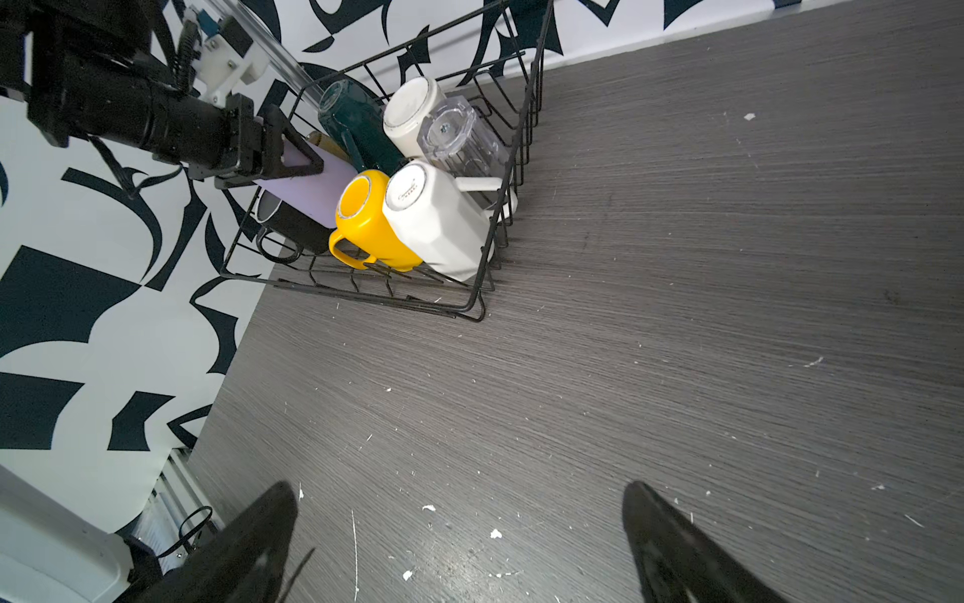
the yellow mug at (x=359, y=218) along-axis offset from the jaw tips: 283 mm.
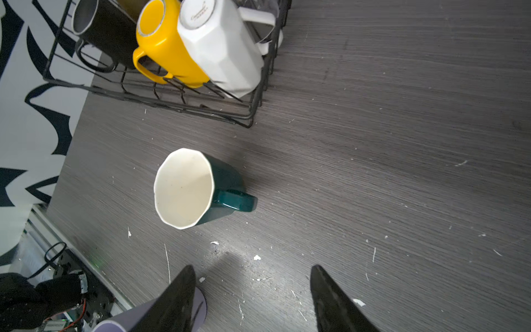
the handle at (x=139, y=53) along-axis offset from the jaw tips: 245 mm.
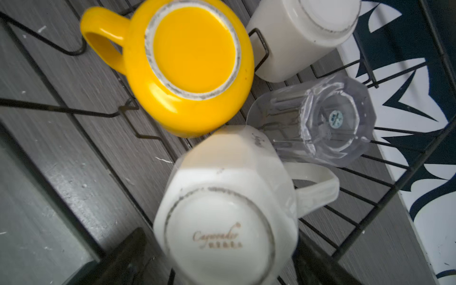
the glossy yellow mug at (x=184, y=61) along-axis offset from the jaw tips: 28 mm.
